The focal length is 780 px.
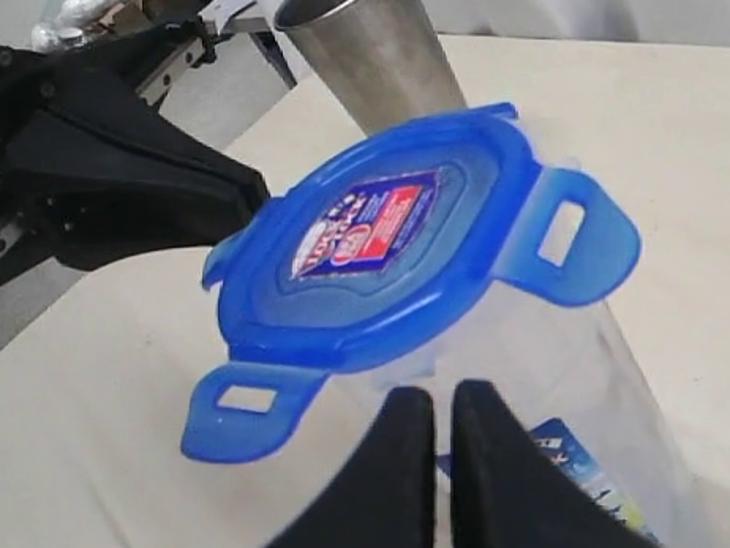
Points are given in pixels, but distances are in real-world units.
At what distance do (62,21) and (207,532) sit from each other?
152.80 inches

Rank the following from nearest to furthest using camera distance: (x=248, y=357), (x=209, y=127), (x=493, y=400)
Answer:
(x=493, y=400) < (x=248, y=357) < (x=209, y=127)

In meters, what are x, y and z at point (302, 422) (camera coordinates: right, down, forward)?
(-0.036, 0.085, 0.453)

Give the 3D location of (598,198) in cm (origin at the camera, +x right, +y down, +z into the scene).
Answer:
(5.4, -1.8, 17.8)

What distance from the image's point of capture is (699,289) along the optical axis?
0.371 m

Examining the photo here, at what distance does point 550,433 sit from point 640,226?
24.7 cm

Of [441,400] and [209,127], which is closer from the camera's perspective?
[441,400]

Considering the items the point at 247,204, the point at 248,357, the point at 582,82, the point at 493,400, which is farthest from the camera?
the point at 582,82

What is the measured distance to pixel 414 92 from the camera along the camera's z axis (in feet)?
1.627

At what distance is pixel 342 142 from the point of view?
693 mm

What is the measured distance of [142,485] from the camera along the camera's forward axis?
0.490 m

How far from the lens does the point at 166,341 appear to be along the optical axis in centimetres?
60.1

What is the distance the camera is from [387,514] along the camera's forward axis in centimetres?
7.8

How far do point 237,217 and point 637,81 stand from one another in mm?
378

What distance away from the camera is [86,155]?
25.2 centimetres

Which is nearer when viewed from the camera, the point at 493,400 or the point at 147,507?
the point at 493,400

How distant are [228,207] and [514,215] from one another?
103mm

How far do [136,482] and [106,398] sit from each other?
0.109 metres

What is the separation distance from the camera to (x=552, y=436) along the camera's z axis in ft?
0.687

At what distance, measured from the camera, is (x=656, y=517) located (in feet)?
0.815

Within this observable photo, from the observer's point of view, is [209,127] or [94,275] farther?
[209,127]

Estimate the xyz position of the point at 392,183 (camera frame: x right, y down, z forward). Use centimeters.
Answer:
(0.7, -2.4, 21.0)

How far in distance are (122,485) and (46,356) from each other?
0.230 m
